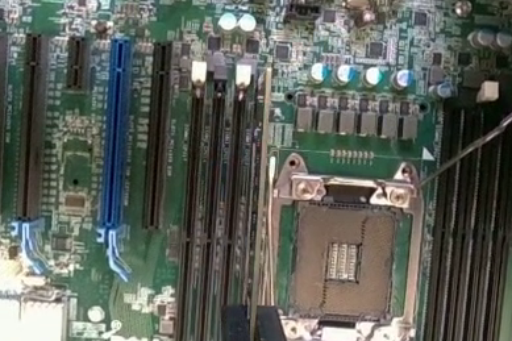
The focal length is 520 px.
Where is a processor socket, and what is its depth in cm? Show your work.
Pixel: (340, 261)
Endpoints: (340, 319), (348, 208)
Span in the image = √((348 - 340)² + (319 - 208)²) = 111 px
Actual span ≈ 5.6 cm
Depth = focal length · actual span / span in the image = 520 · 5.6 / 111 = 26.2 cm
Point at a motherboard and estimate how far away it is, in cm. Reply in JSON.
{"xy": [63, 181], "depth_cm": 25.5}
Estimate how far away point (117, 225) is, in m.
0.249
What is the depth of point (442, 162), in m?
0.255
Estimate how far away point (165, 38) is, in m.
0.252
